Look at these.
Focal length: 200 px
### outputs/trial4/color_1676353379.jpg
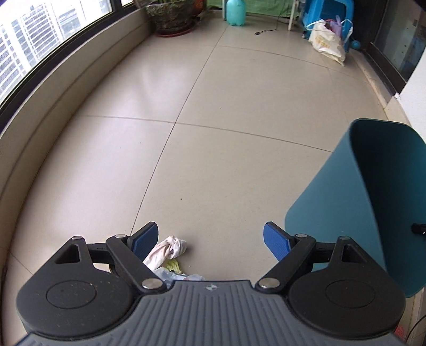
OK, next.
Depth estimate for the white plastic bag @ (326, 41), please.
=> Around 760 mm
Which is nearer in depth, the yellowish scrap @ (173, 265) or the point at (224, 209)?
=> The yellowish scrap @ (173, 265)
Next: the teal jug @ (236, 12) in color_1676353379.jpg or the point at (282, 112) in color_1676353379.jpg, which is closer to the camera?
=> The point at (282, 112) in color_1676353379.jpg
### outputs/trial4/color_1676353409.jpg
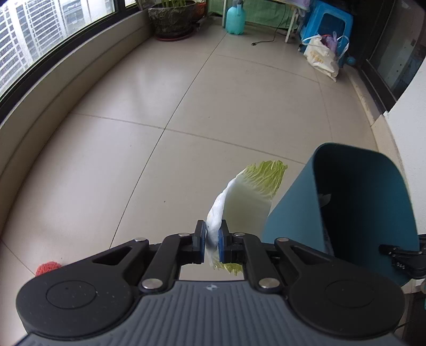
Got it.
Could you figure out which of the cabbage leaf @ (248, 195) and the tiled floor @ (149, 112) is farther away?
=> The tiled floor
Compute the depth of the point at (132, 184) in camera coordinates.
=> Around 521 mm
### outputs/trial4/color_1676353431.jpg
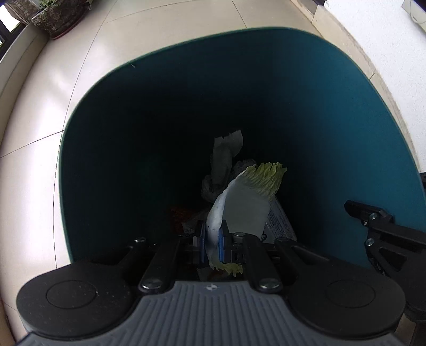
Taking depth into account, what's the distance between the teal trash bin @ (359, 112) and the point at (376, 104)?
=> Around 21 mm
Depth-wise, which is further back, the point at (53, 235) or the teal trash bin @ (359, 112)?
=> The point at (53, 235)
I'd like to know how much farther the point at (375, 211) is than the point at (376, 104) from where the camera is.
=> Around 22 mm
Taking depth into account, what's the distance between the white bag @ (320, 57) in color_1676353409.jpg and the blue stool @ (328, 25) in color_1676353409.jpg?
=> Around 311 mm
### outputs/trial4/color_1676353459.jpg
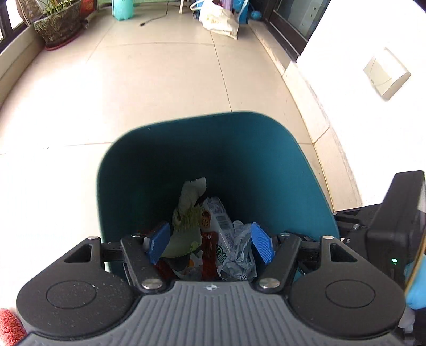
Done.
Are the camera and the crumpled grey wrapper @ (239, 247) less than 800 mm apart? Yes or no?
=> Yes
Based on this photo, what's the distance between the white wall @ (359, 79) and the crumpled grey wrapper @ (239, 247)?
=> Around 539 mm
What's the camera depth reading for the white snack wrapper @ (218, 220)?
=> Around 376 mm
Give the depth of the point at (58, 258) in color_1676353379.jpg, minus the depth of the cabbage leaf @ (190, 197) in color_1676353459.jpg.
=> -310 mm
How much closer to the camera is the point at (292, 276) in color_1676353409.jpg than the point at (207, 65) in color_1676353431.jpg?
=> 70 mm
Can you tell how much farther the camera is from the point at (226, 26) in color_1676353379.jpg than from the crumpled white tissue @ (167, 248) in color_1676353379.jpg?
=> Around 641 mm
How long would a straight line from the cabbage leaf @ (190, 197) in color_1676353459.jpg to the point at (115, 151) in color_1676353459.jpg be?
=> Around 208 mm
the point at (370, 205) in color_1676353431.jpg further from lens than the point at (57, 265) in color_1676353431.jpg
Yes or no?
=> No
